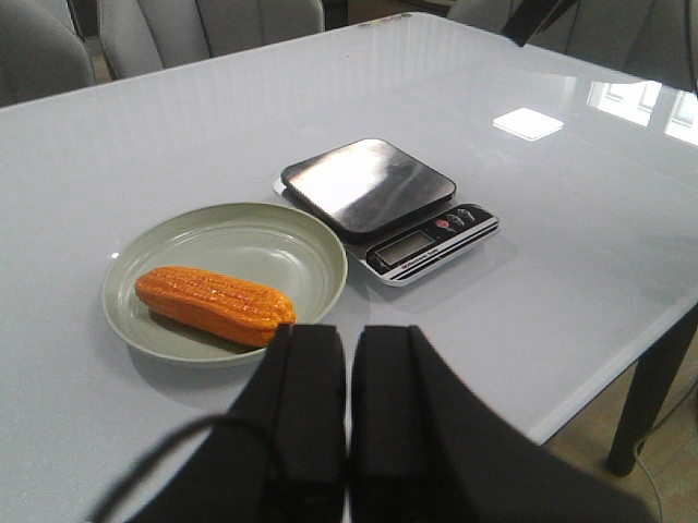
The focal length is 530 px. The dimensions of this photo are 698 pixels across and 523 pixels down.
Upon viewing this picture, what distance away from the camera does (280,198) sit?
1.808 ft

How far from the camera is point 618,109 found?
29.75 inches

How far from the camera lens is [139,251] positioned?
18.71 inches

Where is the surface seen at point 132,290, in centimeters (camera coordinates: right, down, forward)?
(-18.1, 4.4, 44.7)

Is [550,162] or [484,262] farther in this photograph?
[550,162]

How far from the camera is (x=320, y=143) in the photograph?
2.244 feet

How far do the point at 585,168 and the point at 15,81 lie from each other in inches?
37.63

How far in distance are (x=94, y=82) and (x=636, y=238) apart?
0.922 m

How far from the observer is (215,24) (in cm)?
118.5

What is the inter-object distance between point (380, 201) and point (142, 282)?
222 millimetres

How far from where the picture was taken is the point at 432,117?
74.0 centimetres

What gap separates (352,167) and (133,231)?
0.230 meters

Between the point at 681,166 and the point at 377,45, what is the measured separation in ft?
1.810

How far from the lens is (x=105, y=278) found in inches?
17.09

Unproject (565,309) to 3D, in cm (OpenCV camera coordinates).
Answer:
(17.9, 6.1, 44.7)

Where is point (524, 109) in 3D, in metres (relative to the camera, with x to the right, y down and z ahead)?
(0.245, -0.180, 0.757)

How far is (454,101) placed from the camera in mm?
782

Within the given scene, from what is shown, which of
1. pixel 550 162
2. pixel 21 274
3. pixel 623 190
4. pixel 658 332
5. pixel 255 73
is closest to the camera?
pixel 658 332

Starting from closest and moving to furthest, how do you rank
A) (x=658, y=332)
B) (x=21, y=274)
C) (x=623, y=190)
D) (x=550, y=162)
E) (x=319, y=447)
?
(x=319, y=447) → (x=658, y=332) → (x=21, y=274) → (x=623, y=190) → (x=550, y=162)

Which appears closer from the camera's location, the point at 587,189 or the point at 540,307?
the point at 540,307

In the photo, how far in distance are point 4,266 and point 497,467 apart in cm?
54.3

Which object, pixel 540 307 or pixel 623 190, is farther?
pixel 623 190

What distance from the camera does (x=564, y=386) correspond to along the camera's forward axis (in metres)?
0.387
